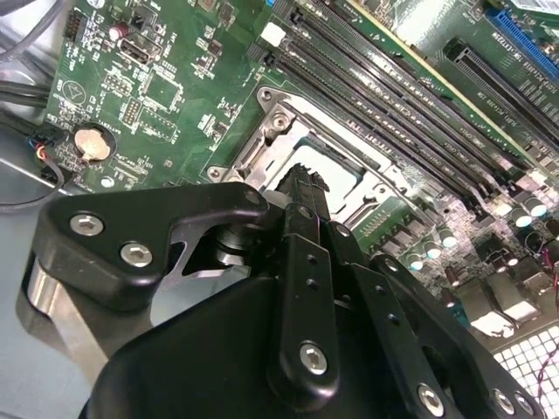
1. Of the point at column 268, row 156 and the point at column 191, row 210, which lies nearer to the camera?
point at column 191, row 210
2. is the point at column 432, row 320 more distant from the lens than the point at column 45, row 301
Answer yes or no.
Yes.
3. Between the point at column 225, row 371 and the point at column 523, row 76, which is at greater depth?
point at column 523, row 76
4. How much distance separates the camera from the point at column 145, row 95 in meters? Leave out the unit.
0.180
